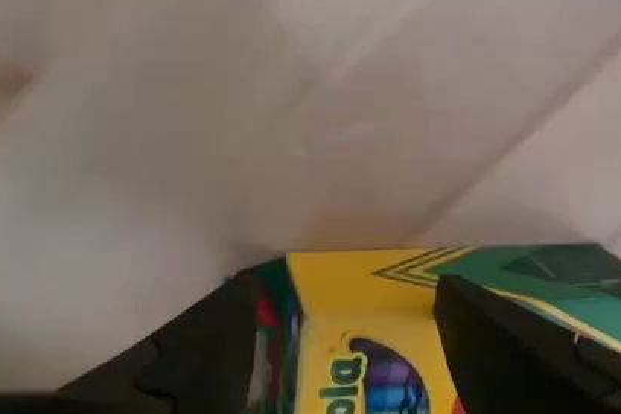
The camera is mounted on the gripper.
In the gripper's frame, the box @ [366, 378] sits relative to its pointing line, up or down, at 17 mm down.
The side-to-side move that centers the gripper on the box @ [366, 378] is 3 mm to the right.
